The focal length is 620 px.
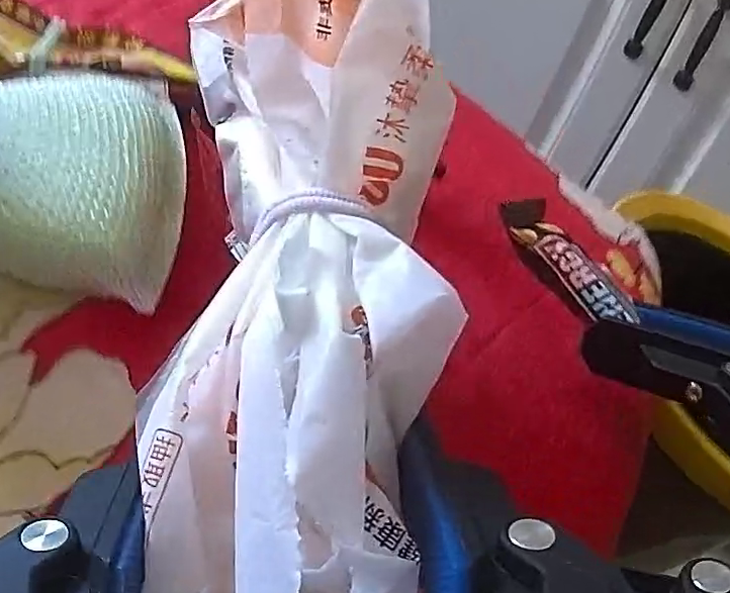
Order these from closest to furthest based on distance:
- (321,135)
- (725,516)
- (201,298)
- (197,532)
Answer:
(197,532), (321,135), (201,298), (725,516)

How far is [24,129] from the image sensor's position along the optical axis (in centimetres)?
14.8

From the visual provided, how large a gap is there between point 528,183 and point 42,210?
0.196m

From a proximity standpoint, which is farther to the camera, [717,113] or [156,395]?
[717,113]

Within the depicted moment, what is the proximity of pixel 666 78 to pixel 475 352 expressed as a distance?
53.4cm

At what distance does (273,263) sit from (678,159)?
64.2cm

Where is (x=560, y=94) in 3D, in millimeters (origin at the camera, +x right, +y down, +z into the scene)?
(226, -224, 656)

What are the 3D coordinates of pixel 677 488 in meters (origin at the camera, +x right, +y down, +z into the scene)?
(0.177, 0.107, 0.306)

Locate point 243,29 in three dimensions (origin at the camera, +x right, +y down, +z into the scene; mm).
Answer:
(-26, -60, 129)

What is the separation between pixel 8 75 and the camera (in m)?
0.189

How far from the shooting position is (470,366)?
0.623 feet

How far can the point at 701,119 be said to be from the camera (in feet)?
1.882

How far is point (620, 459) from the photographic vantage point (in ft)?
0.615

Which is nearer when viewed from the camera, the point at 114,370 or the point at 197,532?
the point at 197,532

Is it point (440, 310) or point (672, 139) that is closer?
point (440, 310)

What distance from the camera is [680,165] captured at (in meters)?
0.614

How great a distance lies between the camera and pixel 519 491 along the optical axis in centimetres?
16.6

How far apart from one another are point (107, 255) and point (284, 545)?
9.5cm

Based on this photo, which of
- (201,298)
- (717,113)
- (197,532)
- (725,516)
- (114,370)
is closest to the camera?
(197,532)

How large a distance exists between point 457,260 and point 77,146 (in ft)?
0.434

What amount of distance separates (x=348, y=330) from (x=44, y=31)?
18.4cm

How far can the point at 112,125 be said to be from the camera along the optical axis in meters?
0.164

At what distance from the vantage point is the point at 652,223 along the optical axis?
16.68 inches
